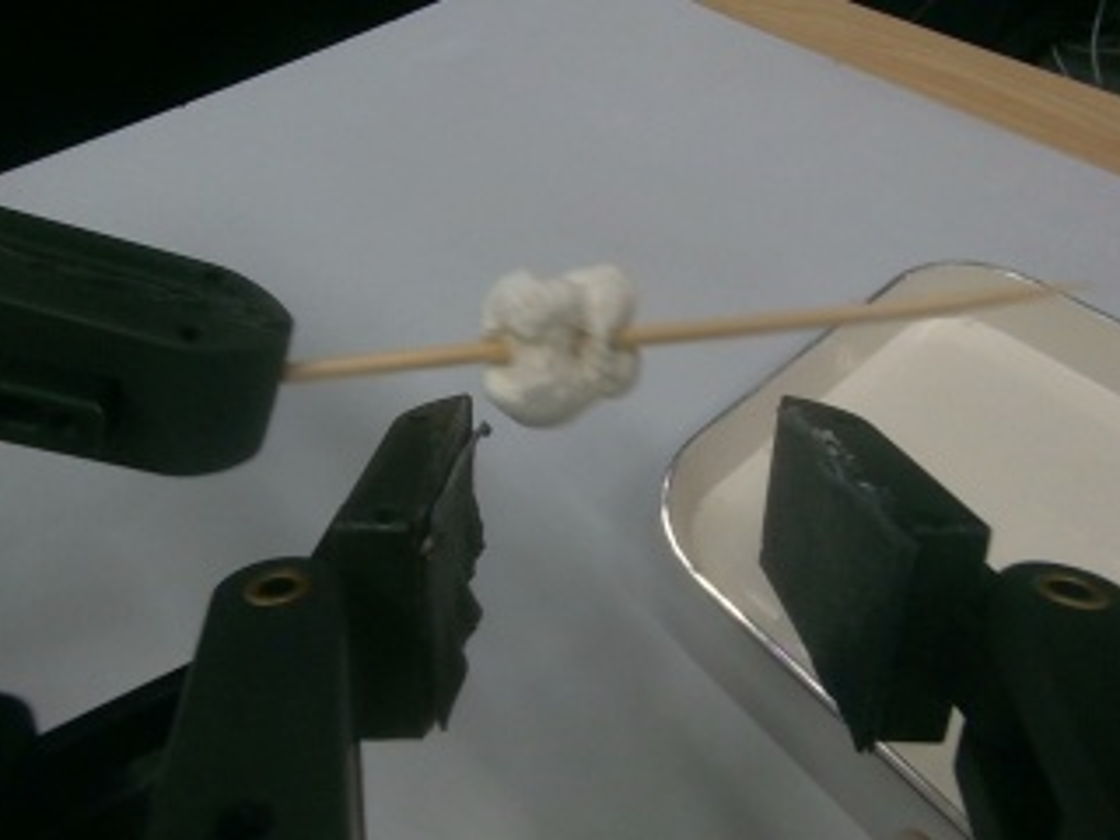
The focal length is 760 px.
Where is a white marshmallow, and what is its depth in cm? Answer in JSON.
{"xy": [558, 316], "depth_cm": 10.1}
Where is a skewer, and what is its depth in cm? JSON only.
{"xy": [491, 351], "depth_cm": 10.3}
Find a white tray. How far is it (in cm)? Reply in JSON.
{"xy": [1114, 453], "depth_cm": 21.3}
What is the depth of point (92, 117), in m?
0.439
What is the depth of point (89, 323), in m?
0.084
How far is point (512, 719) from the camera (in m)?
0.180
